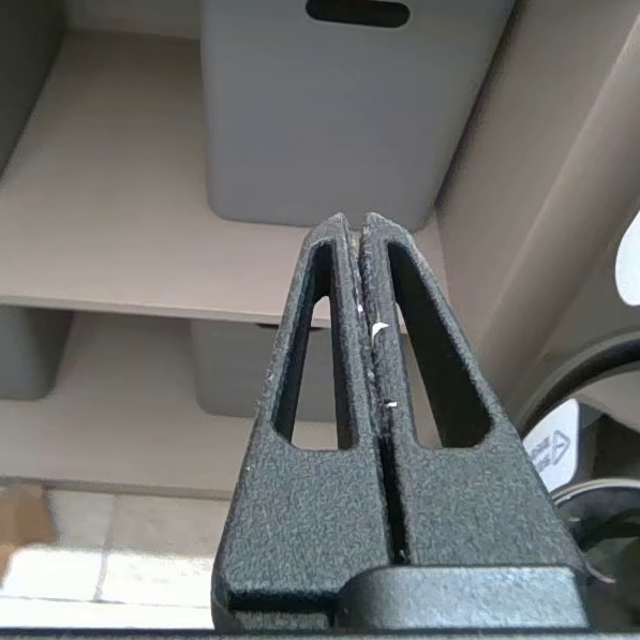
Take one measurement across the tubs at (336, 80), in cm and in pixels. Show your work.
Actual span ≈ 23.7 cm
Edges: (200, 66), (479, 95)
Span in pixels = √((479 - 200)² + (95 - 66)²) = 281 px
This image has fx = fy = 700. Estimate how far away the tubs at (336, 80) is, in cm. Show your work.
Distance = focal length · actual span / span in pixels = 700 · 23.7 / 281 = 59.0 cm
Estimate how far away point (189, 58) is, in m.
0.923
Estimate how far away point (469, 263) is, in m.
0.636
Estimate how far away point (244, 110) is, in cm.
61.1
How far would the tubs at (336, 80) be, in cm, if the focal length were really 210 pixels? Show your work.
Distance = focal length · actual span / span in pixels = 210 · 23.7 / 281 = 17.7 cm
